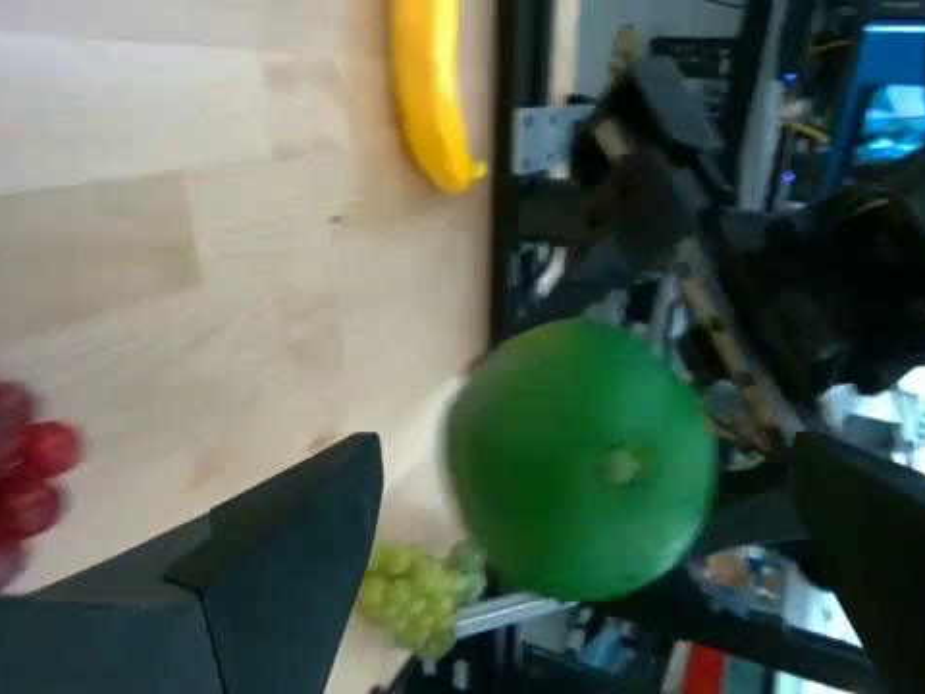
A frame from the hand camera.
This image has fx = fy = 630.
How far should the end effector advance along its axis to be level with the large green fruit, in inches? Answer in a sentence. In the pointing direction, the distance still to close between the jaws and the large green fruit is 0.5 inches.
